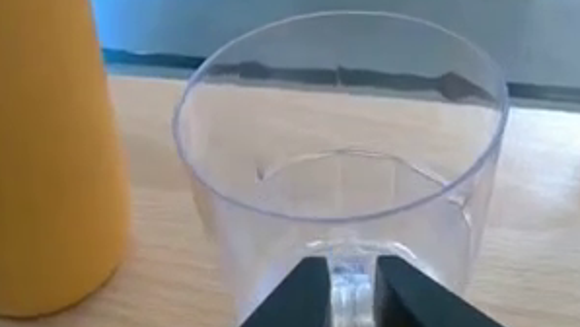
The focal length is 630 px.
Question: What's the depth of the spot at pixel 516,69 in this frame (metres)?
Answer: 1.995 metres

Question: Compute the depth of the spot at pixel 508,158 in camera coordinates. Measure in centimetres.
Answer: 24.1 centimetres

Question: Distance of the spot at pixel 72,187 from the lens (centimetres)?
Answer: 17.9 centimetres

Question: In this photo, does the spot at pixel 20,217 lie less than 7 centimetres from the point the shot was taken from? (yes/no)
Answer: No

